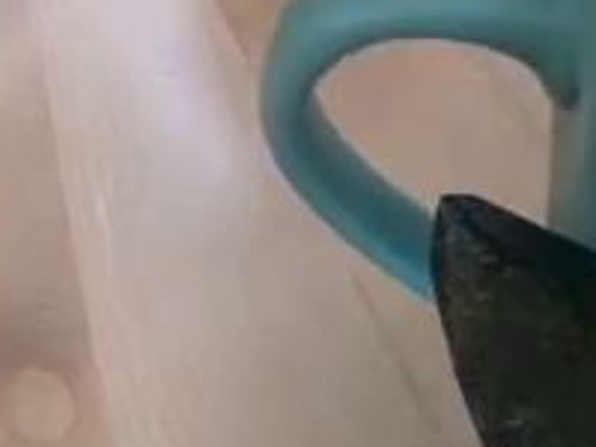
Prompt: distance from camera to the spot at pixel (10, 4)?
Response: ~24.2 centimeters

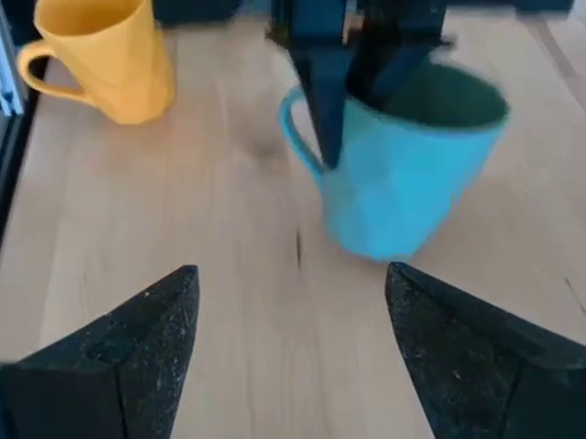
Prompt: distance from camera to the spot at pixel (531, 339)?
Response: ~7.0 centimeters

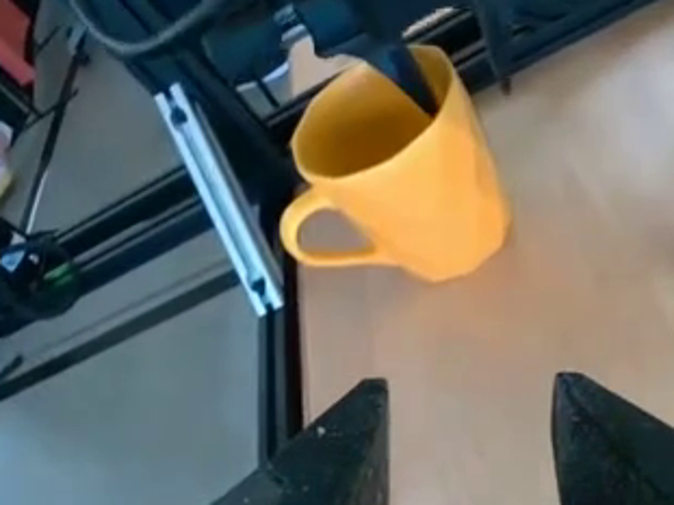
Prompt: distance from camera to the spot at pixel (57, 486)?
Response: ~188.4 centimeters

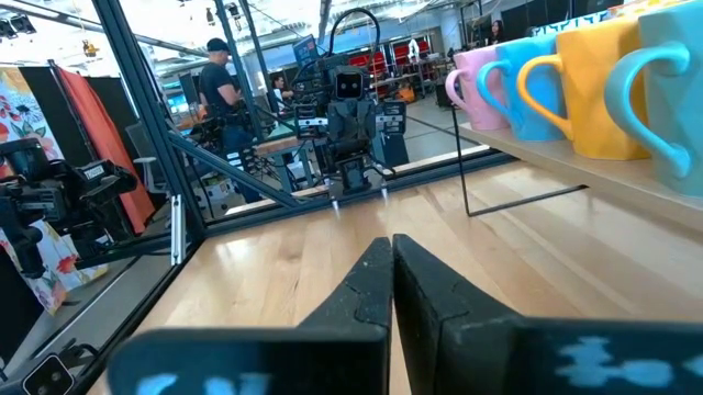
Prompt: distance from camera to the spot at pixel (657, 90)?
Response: ~18.9 centimeters

